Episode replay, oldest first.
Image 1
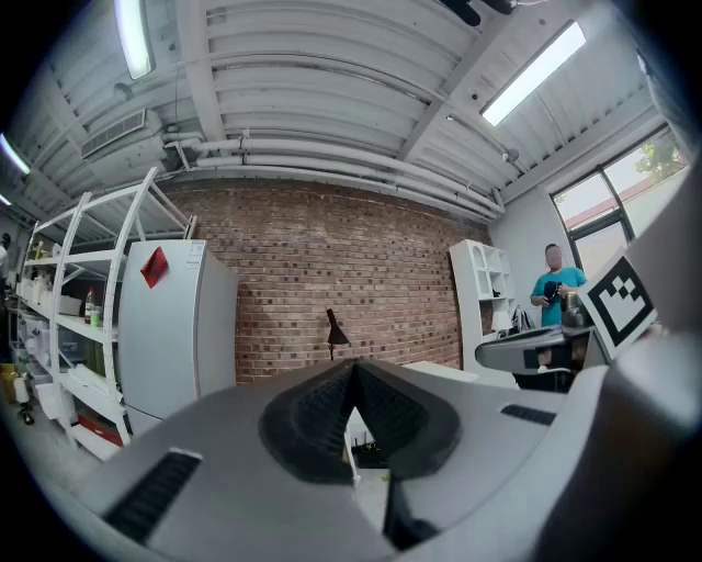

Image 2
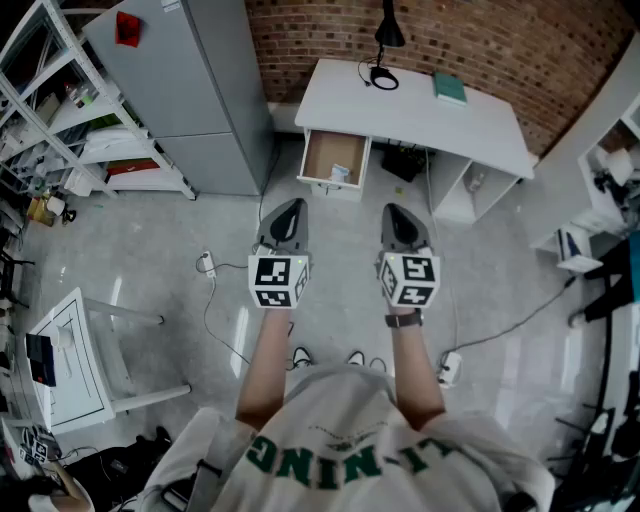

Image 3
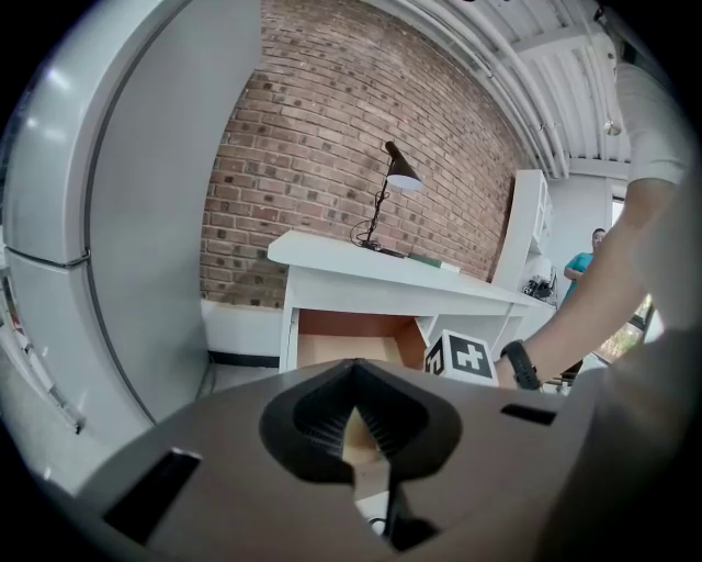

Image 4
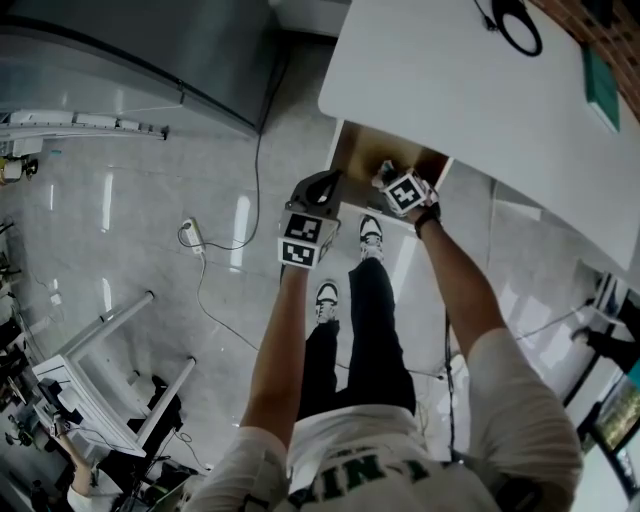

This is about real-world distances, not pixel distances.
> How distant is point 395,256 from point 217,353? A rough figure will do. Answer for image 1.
About 1.6 metres
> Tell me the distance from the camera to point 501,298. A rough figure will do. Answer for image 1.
About 1.6 metres
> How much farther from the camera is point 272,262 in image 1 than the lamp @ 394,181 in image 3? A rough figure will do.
0.7 metres
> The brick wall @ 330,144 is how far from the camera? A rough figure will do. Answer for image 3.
About 0.6 metres
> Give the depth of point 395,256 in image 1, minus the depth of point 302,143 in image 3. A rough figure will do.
1.0 metres
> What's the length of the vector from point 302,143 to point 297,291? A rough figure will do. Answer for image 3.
About 0.7 metres
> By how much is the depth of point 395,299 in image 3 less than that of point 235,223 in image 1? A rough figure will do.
0.9 metres
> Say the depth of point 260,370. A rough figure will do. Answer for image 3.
About 0.8 metres
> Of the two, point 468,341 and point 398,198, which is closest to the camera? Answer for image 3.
Point 468,341
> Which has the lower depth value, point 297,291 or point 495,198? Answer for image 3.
Point 297,291
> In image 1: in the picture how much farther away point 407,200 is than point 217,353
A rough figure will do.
About 1.2 metres
